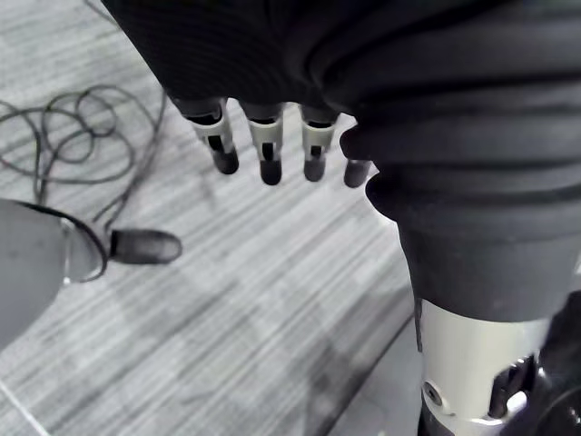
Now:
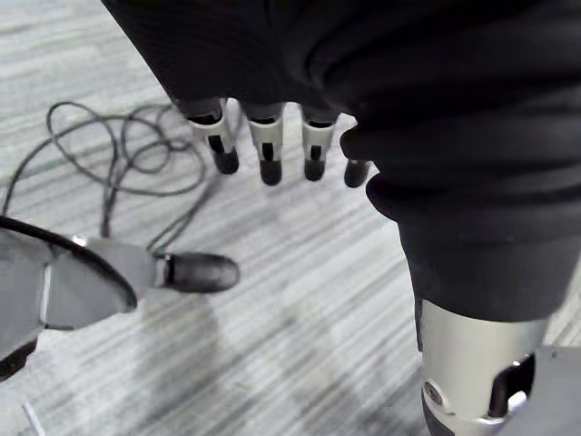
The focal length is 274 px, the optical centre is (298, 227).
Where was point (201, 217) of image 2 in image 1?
[136, 200]
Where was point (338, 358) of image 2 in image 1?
[279, 309]
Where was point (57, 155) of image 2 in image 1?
out of view
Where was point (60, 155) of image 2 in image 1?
out of view
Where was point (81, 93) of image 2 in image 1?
out of view
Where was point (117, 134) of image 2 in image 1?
[38, 127]
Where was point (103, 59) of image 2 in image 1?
[11, 49]
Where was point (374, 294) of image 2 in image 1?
[308, 252]
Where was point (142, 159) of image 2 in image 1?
[67, 149]
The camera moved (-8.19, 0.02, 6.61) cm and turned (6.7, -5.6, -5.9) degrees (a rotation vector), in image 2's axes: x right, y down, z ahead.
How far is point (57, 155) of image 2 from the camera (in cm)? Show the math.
Same point in image 1: out of view, so can't triangulate
Depth ≈ 48.8 cm
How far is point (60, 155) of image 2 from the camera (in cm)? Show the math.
Same point in image 1: out of view, so can't triangulate
Depth ≈ 48.9 cm
